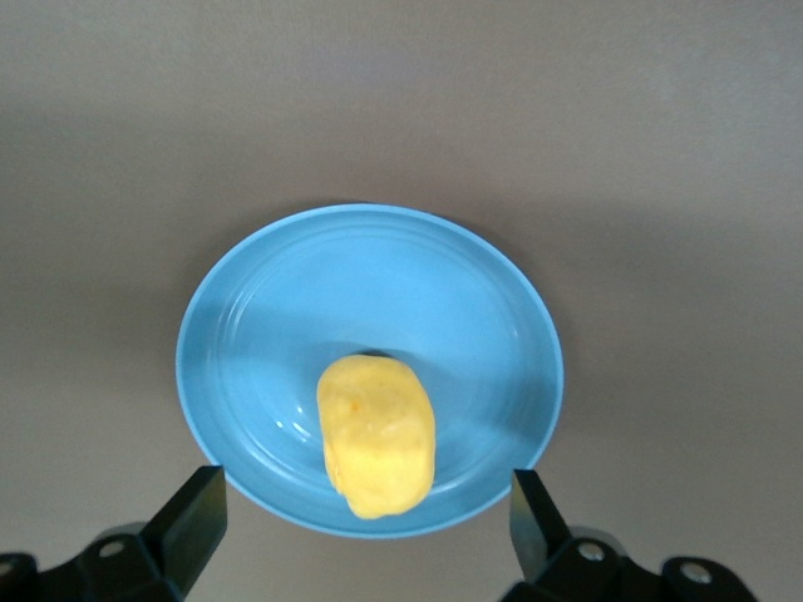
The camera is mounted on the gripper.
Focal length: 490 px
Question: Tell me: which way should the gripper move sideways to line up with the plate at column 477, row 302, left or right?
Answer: right

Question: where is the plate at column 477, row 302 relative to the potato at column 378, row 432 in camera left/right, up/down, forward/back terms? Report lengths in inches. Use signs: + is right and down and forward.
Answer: (1.9, -2.4, 0.4)

